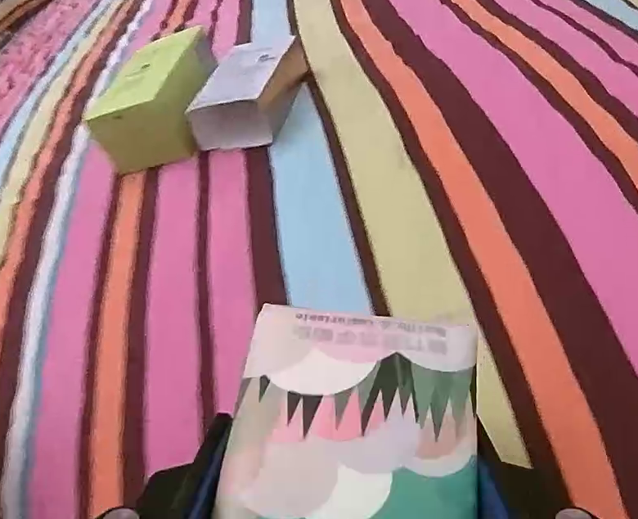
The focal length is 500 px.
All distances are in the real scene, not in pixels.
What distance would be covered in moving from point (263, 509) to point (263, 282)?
135mm

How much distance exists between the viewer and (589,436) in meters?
0.138

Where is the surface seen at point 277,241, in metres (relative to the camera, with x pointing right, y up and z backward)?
(-0.019, 0.008, -0.228)

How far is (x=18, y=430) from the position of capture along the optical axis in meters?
0.203

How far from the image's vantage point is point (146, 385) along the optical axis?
199 mm

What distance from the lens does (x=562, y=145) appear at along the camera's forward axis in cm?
21.8

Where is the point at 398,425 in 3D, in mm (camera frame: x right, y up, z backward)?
(16, -33, -96)

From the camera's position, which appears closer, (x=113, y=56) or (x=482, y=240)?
(x=482, y=240)

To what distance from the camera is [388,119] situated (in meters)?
0.263

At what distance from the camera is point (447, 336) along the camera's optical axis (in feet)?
0.364

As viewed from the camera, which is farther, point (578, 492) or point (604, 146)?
point (604, 146)

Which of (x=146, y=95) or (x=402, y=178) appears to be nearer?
(x=402, y=178)

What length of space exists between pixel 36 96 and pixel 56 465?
439 millimetres

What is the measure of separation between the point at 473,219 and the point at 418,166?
0.141 feet

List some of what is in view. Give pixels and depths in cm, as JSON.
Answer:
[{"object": "grey box", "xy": [244, 97], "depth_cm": 25.6}, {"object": "green box", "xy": [150, 97], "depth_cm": 26.1}, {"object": "green tissue pack", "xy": [355, 474], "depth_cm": 8.9}]

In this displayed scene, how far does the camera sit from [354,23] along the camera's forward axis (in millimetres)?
353

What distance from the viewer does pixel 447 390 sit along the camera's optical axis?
0.331ft

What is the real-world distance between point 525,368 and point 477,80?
0.587ft
